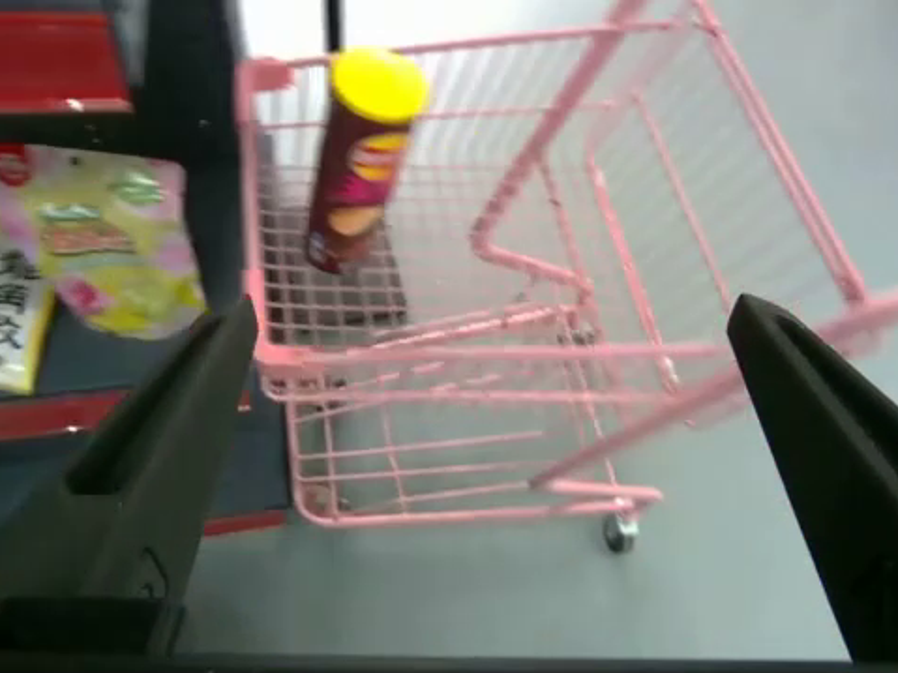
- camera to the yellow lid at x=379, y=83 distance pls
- 43.4 cm
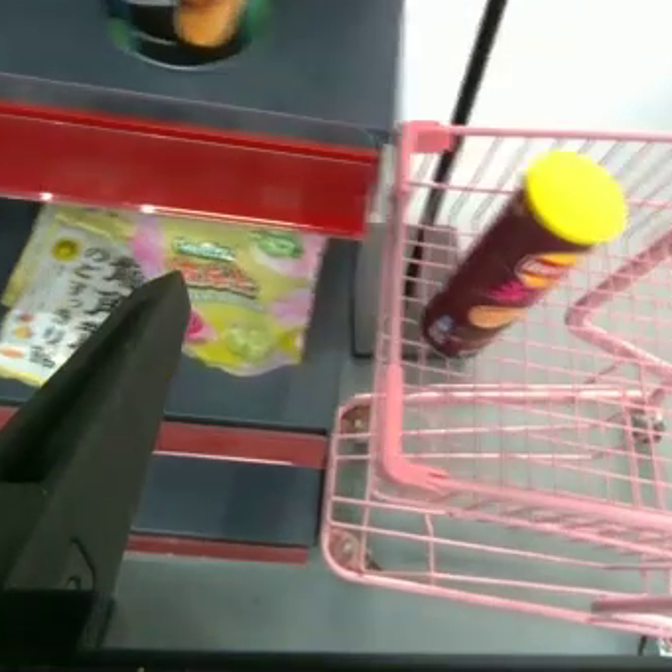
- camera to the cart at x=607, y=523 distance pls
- 43.9 cm
